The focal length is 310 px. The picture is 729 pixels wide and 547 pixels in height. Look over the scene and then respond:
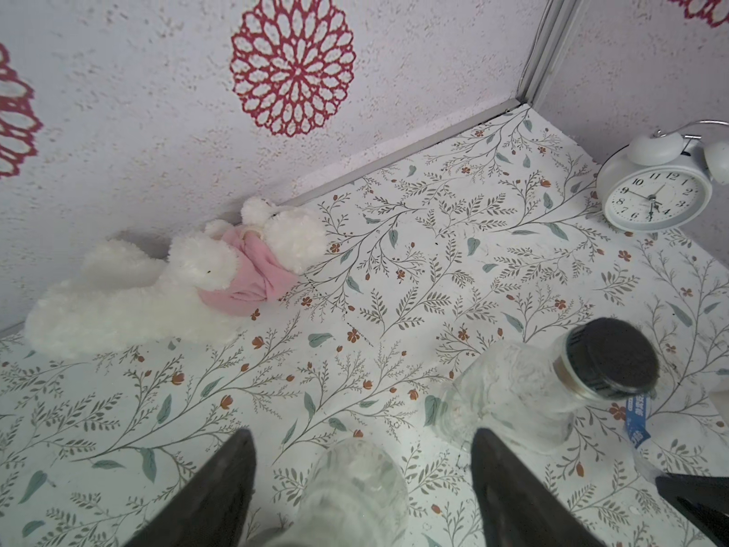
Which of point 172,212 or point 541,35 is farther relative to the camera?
point 541,35

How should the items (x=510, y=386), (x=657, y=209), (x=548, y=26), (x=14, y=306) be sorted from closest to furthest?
1. (x=510, y=386)
2. (x=657, y=209)
3. (x=14, y=306)
4. (x=548, y=26)

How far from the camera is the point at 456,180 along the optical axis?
0.501m

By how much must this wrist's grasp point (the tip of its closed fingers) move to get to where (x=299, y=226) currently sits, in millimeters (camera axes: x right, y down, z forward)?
(-78, -101, 263)

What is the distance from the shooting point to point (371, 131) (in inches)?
20.56

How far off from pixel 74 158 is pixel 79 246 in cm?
13.3

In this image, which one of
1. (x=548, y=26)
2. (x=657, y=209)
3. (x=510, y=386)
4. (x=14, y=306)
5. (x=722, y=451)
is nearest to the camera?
(x=510, y=386)

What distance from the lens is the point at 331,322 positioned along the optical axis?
406 millimetres

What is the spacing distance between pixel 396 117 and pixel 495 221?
0.781 ft

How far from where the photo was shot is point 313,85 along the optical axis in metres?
0.419

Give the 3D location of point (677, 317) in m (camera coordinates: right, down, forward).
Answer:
(0.391, 0.052, 0.377)

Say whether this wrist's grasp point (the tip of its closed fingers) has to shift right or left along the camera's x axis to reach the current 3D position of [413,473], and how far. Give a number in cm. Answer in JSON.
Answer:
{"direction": "right", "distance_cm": 5.1}

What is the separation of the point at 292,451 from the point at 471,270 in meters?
0.308

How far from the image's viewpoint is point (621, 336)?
0.120 m

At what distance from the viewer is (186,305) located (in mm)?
328

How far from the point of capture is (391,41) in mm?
424

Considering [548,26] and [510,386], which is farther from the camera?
[548,26]

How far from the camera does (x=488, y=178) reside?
497mm

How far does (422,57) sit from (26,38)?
0.449 m

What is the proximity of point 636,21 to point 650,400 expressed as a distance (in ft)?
1.588

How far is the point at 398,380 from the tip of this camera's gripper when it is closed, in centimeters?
28.4

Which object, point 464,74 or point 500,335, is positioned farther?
point 464,74

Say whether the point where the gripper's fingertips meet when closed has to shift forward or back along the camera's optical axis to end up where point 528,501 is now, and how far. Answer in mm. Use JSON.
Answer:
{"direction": "back", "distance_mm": 31}

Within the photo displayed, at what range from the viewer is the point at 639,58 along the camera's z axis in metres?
0.443

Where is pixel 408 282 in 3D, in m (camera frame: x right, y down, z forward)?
(0.061, 0.012, 0.424)

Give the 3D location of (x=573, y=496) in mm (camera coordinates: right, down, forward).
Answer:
(210, 209, 307)

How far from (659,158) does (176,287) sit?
556 mm
